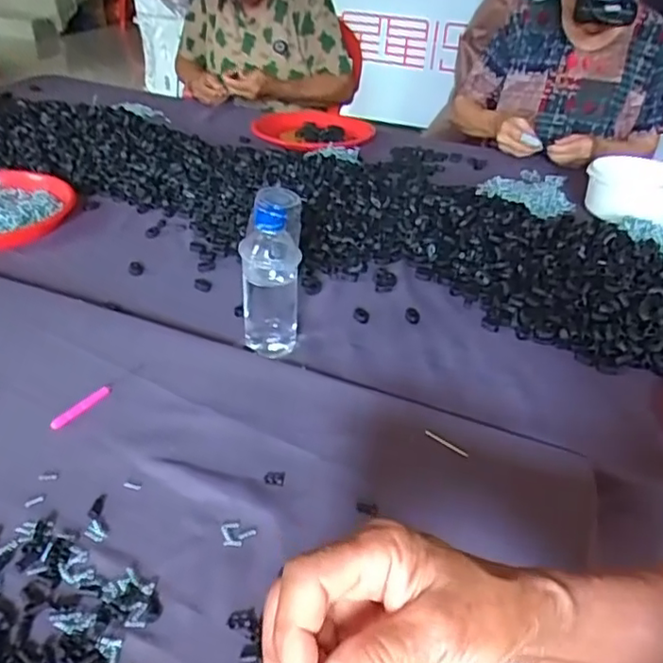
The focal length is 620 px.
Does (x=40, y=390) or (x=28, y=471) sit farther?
(x=40, y=390)

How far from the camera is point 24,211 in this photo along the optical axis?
2.971 ft

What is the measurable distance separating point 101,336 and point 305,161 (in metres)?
0.507

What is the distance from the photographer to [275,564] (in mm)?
461

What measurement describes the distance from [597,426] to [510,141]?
846 mm

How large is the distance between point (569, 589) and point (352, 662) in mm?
118

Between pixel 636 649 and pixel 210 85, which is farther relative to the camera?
pixel 210 85

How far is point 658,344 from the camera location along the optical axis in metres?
0.728

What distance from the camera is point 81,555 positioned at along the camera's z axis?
0.452 meters

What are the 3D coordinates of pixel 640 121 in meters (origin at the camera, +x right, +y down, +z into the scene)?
(0.703, -0.478, 1.401)

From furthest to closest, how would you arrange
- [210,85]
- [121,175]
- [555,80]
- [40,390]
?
[210,85] > [555,80] > [121,175] > [40,390]

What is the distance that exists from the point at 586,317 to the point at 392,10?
230.2 centimetres

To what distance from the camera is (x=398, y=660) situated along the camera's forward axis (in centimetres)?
23.6

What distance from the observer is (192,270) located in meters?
0.851

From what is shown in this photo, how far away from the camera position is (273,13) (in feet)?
5.174

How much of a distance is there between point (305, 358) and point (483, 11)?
242.1 centimetres

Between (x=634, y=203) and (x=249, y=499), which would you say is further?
(x=634, y=203)

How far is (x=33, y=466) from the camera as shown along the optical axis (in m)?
0.520

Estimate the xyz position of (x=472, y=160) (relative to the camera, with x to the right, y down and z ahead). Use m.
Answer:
(0.305, -0.371, 1.333)

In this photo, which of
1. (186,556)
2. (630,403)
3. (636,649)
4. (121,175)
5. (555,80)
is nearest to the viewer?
(636,649)

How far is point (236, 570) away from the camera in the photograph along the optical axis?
454mm

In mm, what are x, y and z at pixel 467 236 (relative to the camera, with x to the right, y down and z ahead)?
(201, -140, 907)

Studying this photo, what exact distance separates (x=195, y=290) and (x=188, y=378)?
213mm
